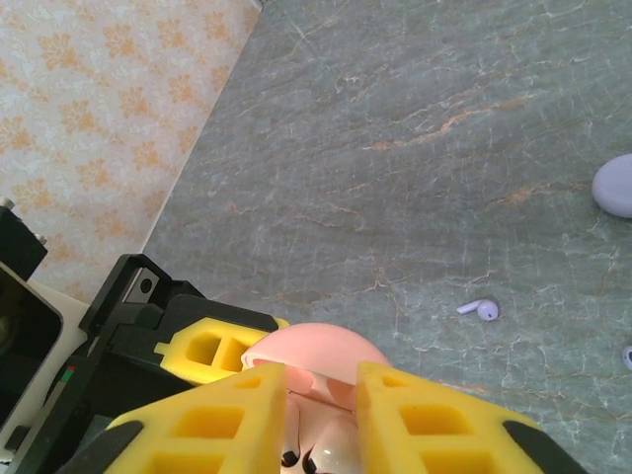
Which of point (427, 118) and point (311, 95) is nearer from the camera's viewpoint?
point (427, 118)

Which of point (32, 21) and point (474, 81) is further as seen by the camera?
point (32, 21)

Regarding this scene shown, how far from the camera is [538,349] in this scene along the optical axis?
291 mm

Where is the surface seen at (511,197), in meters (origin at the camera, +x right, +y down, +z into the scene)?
(0.170, -0.032, 0.343)

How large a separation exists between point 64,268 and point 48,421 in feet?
2.115

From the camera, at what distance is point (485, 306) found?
31.2 cm

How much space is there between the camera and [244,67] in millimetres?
683

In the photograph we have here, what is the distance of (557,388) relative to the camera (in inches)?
10.86

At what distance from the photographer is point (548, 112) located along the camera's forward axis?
350 millimetres

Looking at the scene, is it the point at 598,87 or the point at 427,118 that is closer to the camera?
the point at 598,87

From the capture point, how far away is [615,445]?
0.817 ft

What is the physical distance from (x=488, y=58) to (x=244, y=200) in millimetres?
350

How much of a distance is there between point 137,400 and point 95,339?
0.090 feet

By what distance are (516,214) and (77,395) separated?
0.335m

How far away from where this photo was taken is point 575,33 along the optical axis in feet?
1.189

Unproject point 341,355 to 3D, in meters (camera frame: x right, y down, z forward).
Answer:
(0.006, 0.032, 0.101)

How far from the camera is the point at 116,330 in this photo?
13.2cm
